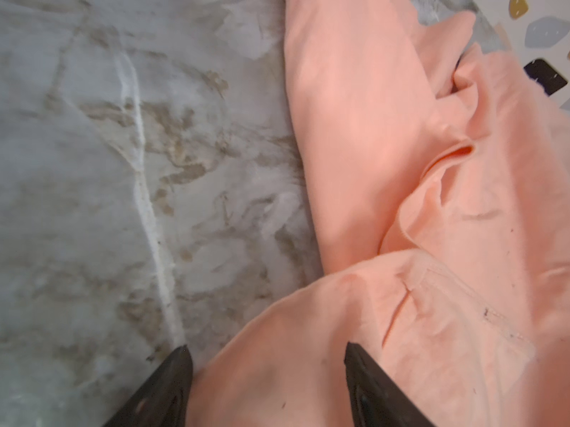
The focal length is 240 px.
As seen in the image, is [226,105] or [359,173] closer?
[226,105]

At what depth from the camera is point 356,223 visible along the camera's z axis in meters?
0.14

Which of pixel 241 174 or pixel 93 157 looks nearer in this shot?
pixel 93 157

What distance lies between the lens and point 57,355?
74 millimetres

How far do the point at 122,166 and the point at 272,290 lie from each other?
84 mm

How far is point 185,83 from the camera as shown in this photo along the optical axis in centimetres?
11.5

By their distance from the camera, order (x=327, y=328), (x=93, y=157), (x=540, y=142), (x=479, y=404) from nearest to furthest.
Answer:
(x=93, y=157), (x=327, y=328), (x=479, y=404), (x=540, y=142)

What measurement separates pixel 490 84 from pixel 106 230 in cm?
34.4

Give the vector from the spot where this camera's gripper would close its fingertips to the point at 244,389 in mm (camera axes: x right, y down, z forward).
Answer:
(-9, 15, 6)

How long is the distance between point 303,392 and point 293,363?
0.040 feet

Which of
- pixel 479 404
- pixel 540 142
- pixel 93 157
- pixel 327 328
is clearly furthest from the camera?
pixel 540 142

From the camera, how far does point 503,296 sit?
0.696 feet

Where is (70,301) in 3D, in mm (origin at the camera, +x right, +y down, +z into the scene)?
(-77, 30, 79)

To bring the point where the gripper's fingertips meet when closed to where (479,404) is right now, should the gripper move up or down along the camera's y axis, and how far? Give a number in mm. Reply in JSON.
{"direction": "down", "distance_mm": 43}

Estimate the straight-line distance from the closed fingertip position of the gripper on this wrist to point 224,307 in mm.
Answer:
27

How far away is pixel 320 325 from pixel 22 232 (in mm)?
123

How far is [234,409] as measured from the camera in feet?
0.31

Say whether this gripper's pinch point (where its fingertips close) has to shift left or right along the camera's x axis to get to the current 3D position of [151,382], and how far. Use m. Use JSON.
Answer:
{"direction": "left", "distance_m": 0.033}

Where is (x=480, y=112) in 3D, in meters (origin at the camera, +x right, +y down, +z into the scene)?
(0.180, -0.087, 0.243)

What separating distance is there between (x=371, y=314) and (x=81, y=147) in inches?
5.77

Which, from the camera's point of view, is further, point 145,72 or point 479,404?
point 479,404

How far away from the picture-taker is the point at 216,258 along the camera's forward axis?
4.16 inches

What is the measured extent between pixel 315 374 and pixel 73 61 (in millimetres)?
163

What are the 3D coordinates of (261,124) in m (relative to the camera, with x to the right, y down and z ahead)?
(-0.013, -0.045, 0.131)

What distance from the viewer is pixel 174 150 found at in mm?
106

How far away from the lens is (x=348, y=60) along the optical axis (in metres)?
0.15

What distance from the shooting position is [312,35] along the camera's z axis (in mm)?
142
